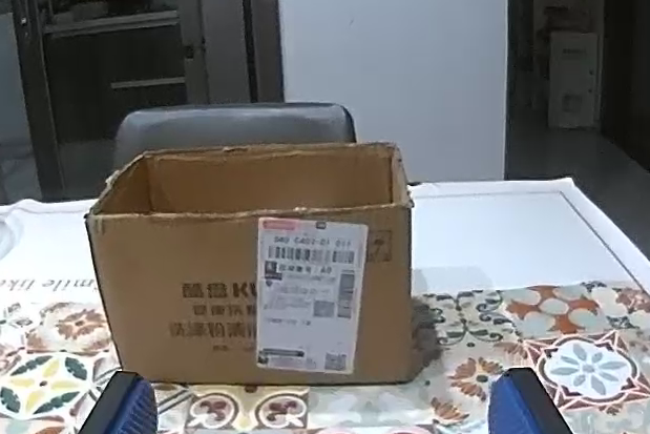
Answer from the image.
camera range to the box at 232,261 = 45 centimeters
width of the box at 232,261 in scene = 23 centimeters
